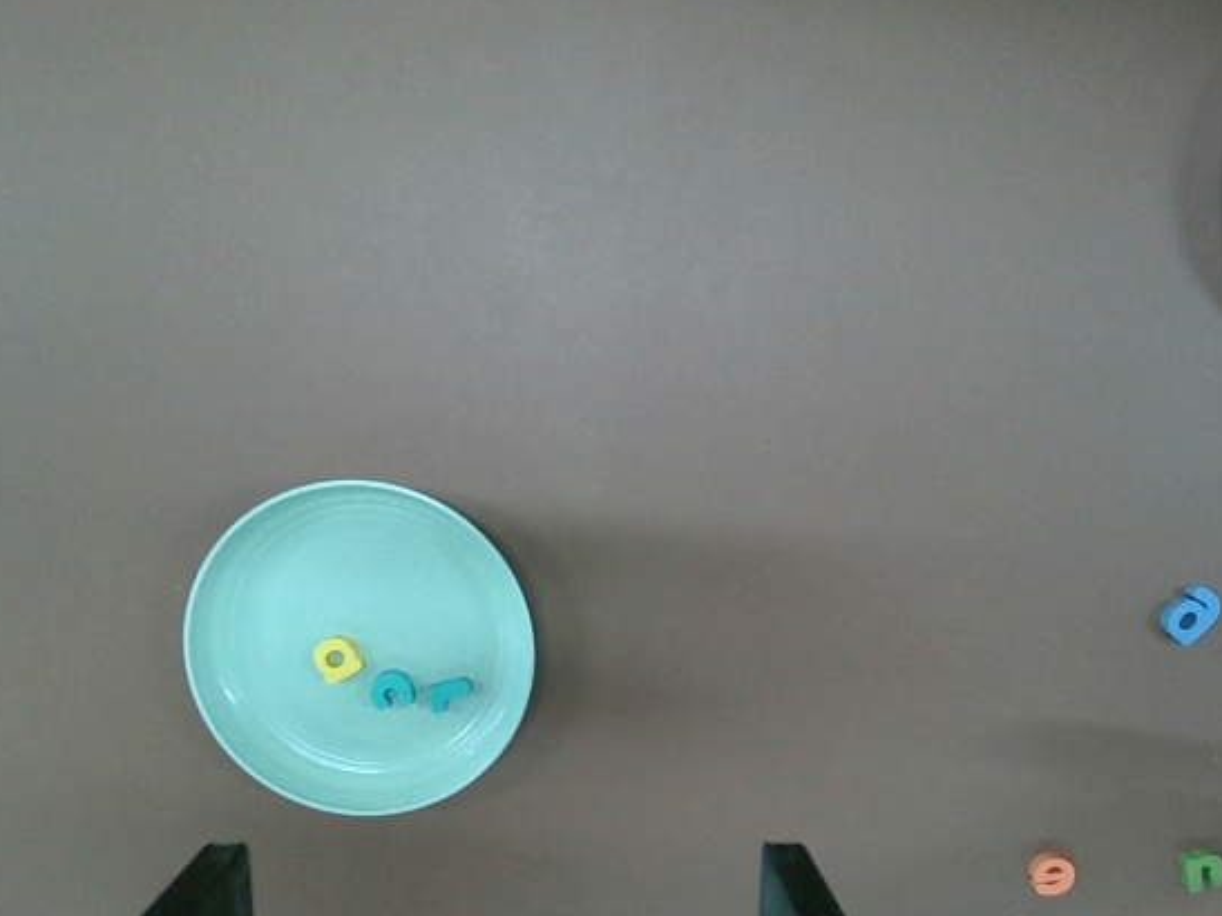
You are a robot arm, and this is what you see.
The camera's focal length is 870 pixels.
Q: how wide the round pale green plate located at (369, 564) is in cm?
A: approx. 19.9 centimeters
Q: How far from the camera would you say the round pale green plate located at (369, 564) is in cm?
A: approx. 50.1 centimeters
